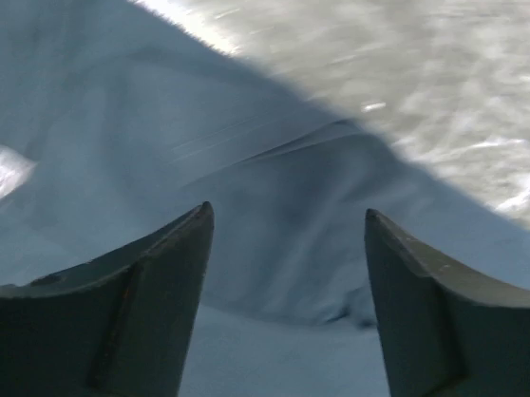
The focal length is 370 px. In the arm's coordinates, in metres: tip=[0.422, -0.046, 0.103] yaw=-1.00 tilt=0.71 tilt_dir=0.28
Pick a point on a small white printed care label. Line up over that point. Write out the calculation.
Small white printed care label: at (15, 166)
Going straight down, the gripper lands at: (259, 171)
Offset right in the picture ≈ -0.137 m
Offset up in the picture ≈ 0.007 m
Picture right, in the arm's axes = (cos(yaw), sin(yaw)) = (cos(-1.00), sin(-1.00)) = (0.540, -0.841)
Picture up, in the arm's axes = (-sin(yaw), cos(yaw)) = (0.841, 0.540)
Move = offset right × picture right + offset up × picture up = -0.137 × (0.540, -0.841) + 0.007 × (0.841, 0.540) = (-0.068, 0.119) m
Goal = tip + move = (0.422, -0.046) + (-0.068, 0.119) = (0.354, 0.073) m
Distance to move = √((-0.068)² + 0.119²) = 0.137 m
Lined up to begin with (within 0.02 m)? 0.137 ≥ 0.02, so no
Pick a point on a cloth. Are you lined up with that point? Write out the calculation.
Cloth: at (140, 125)
Going straight down, the gripper lands at: (259, 171)
Offset right in the picture ≈ -0.069 m
Offset up in the picture ≈ 0.029 m
Picture right, in the arm's axes = (cos(yaw), sin(yaw)) = (cos(-1.00), sin(-1.00)) = (0.540, -0.841)
Picture up, in the arm's axes = (-sin(yaw), cos(yaw)) = (0.841, 0.540)
Move = offset right × picture right + offset up × picture up = -0.069 × (0.540, -0.841) + 0.029 × (0.841, 0.540) = (-0.013, 0.074) m
Goal = tip + move = (0.422, -0.046) + (-0.013, 0.074) = (0.409, 0.028) m
Distance to move = √((-0.013)² + 0.074²) = 0.075 m
Lined up (within 0.02 m)? 0.075 ≥ 0.02, so no
